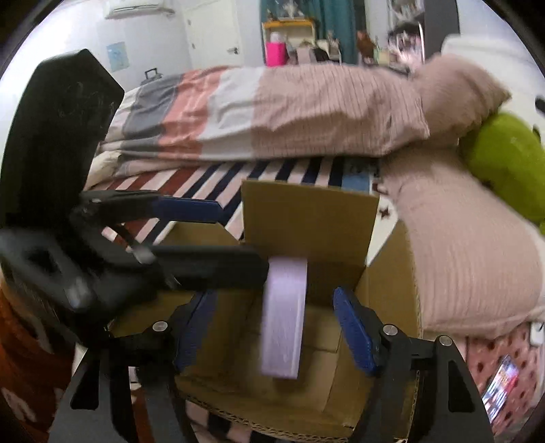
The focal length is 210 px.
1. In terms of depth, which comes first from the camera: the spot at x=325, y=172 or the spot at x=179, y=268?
The spot at x=179, y=268
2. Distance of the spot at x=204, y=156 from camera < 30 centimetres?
No
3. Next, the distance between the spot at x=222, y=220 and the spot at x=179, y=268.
35.5 centimetres
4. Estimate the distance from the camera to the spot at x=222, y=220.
41.5 centimetres
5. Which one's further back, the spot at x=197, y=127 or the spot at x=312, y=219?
The spot at x=197, y=127
